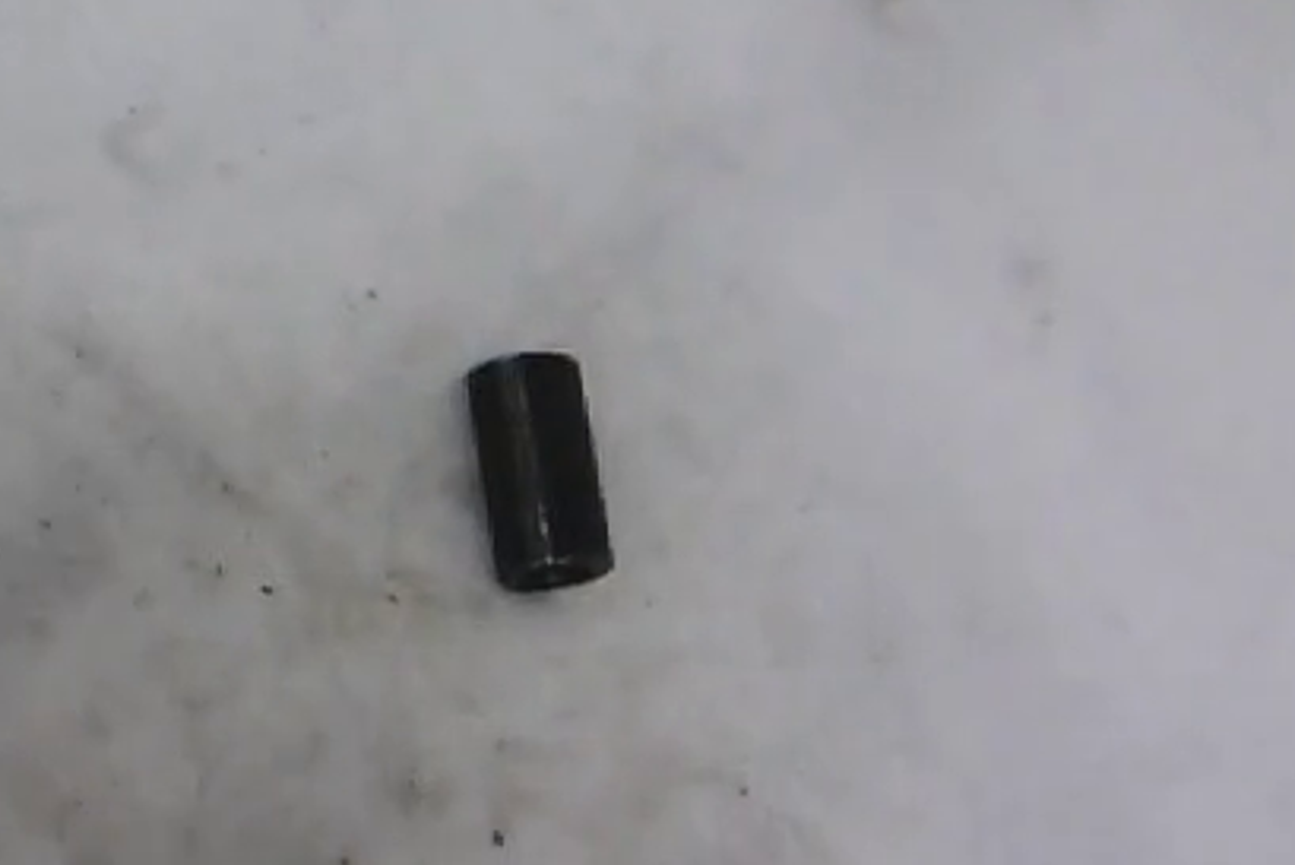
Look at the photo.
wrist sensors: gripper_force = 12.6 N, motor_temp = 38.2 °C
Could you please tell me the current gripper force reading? 12.6 N
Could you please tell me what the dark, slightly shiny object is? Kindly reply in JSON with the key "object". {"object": "a short black cylinder, which looks like a sleeve or tube"}
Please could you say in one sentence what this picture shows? The picture shows a single black cylindrical part lying on a smudged, light grey surface.
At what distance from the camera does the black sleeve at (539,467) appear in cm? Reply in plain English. It's about 22.2 centimeters away.
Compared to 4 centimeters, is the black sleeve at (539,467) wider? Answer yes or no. No.
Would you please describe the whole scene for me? A short black cylindrical piece lies on its side on a pale, whitish-grey surface. The surface is smudged and scattered with small dark specks, mostly towards the left and bottom. Nothing else stands out, and the picture is a little blurry.
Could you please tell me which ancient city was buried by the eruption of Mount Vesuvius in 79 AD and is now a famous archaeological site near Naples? The city was Pompeii.
